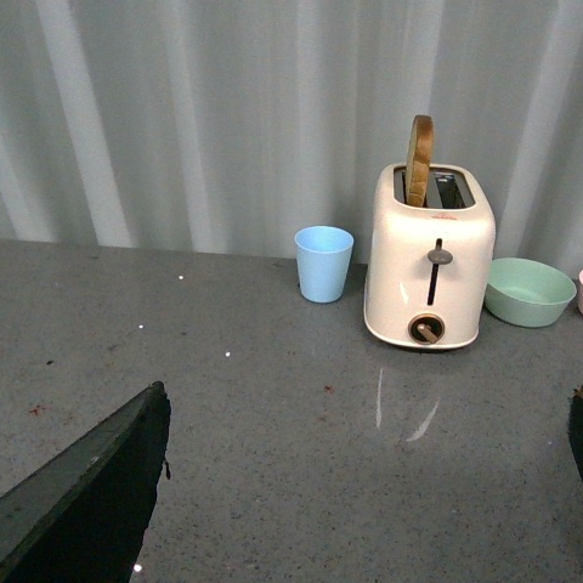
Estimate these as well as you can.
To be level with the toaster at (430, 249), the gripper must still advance 37.1 centimeters.
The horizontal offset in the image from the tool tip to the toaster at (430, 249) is 9.9 centimeters to the right.
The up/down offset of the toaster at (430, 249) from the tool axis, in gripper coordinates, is 13.2 centimeters down.
